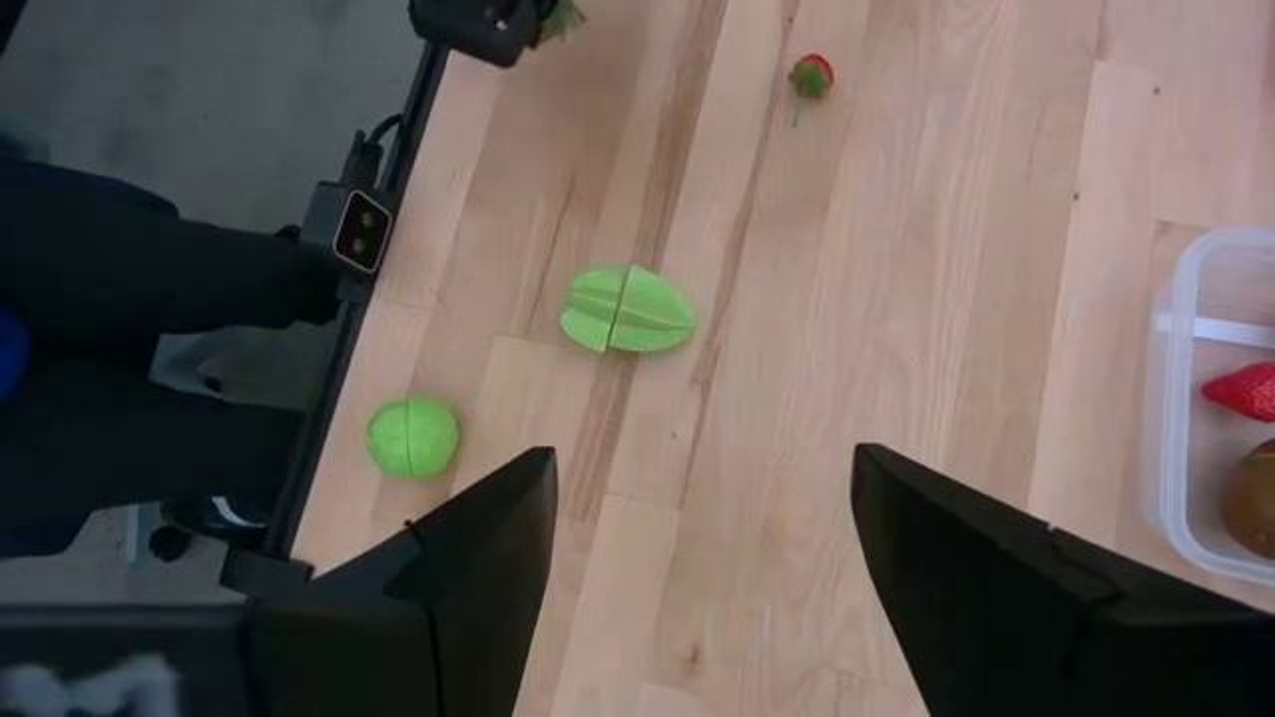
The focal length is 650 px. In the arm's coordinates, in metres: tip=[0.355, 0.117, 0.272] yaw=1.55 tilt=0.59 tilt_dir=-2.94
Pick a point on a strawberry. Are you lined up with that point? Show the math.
Strawberry: at (1242, 389)
Spot straight below the gripper: (723, 496)
Gap right in the picture ~ 0.272 m
Gap up in the picture ~ 0.055 m
Picture right, in the arm's axes = (cos(yaw), sin(yaw)) = (cos(1.55), sin(1.55)) = (0.021, 1.000)
Picture up, in the arm's axes = (-sin(yaw), cos(yaw)) = (-1.000, 0.021)
Move = gap right * picture right + gap up * picture up = 0.272 * (0.021, 1.000) + 0.055 * (-1.000, 0.021) = (-0.049, 0.273) m
Goal = tip + move = (0.355, 0.117) + (-0.049, 0.273) = (0.306, 0.390) m
Length of the move = sqrt((-0.049)**2 + 0.273**2) = 0.277 m
Lined up (within 0.02 m)? 0.277 >= 0.02, so no
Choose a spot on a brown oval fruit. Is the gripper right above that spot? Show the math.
Brown oval fruit: at (1250, 486)
Spot straight below the gripper: (723, 496)
Gap right in the picture ~ 0.260 m
Gap up in the picture ~ 0.004 m
Picture right, in the arm's axes = (cos(yaw), sin(yaw)) = (cos(1.55), sin(1.55)) = (0.021, 1.000)
Picture up, in the arm's axes = (-sin(yaw), cos(yaw)) = (-1.000, 0.021)
Move = gap right * picture right + gap up * picture up = 0.260 * (0.021, 1.000) + 0.004 * (-1.000, 0.021) = (0.001, 0.260) m
Goal = tip + move = (0.355, 0.117) + (0.001, 0.260) = (0.356, 0.377) m
Length of the move = sqrt(0.001**2 + 0.260**2) = 0.260 m
Lined up (within 0.02 m)? 0.260 >= 0.02, so no
